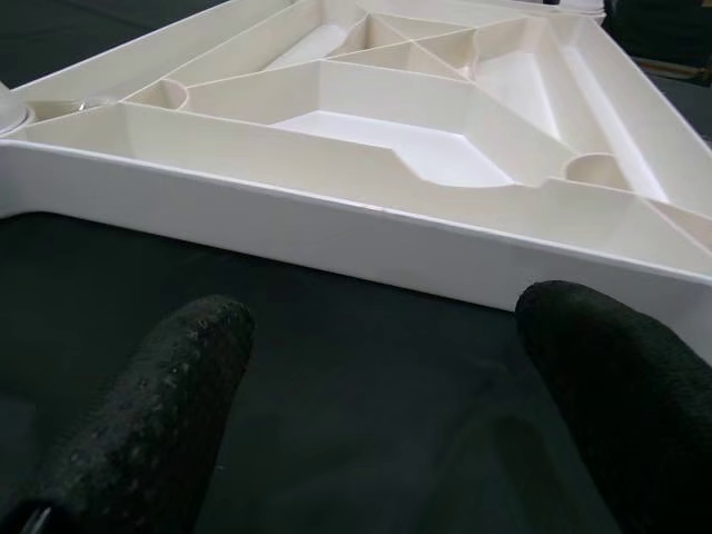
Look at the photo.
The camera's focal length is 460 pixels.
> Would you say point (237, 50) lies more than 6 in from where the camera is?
Yes.
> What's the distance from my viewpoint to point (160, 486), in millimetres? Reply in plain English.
Relative to the camera, point (160, 486) sits at a depth of 58 mm.
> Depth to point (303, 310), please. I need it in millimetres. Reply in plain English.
The z-distance from the camera to point (303, 310) is 166 mm.
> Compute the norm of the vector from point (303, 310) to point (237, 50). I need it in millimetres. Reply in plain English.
The segment joining point (303, 310) and point (237, 50) has a length of 199 mm.
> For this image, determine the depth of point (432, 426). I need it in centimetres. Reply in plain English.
The camera sees point (432, 426) at a depth of 14.1 cm.
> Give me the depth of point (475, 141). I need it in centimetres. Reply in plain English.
The range from the camera to point (475, 141) is 26.3 cm.
